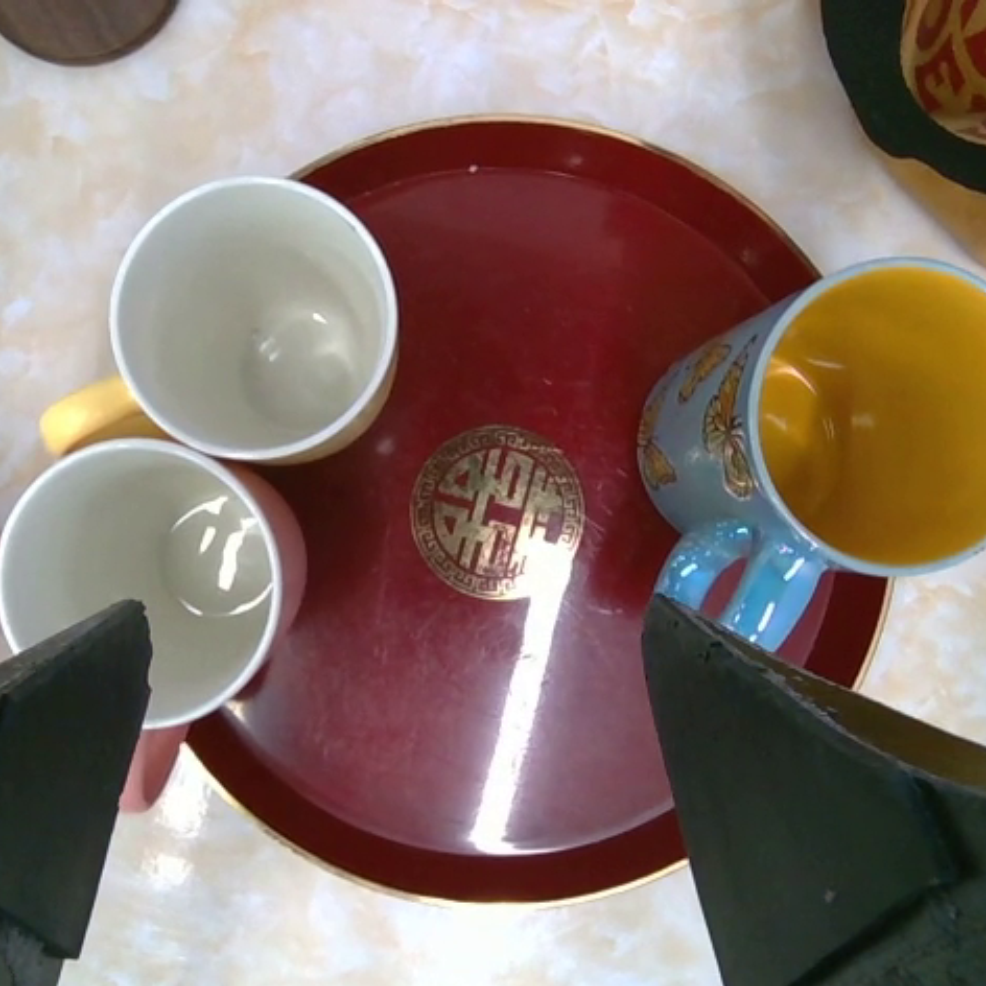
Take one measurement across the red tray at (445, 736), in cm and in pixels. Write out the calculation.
Real span ~ 30.0 cm
Opposite edges: (406, 890), (581, 129)
Apparent span = sqrt((581 - 406)**2 + (890 - 129)**2) = 781 px
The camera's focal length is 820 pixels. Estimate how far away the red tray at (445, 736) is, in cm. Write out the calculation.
Depth = focal length * real span / apparent span = 820 * 30.0 / 781 = 31.5 cm
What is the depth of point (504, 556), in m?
0.33
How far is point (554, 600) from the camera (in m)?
0.33
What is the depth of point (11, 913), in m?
0.10
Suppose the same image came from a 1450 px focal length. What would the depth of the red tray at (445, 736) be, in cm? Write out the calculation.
Depth = focal length * real span / apparent span = 1450 * 30.0 / 781 = 55.7 cm
